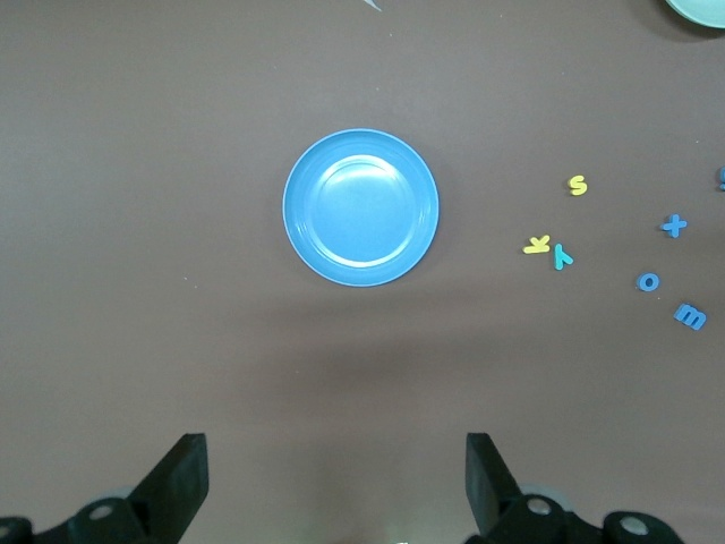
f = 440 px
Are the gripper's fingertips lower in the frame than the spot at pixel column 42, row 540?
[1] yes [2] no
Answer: [2] no
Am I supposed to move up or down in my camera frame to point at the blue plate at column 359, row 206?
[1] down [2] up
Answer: [2] up
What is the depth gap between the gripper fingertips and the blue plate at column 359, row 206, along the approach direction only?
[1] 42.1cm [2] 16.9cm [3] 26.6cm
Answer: [1] 42.1cm
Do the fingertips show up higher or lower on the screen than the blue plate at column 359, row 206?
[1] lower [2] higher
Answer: [1] lower
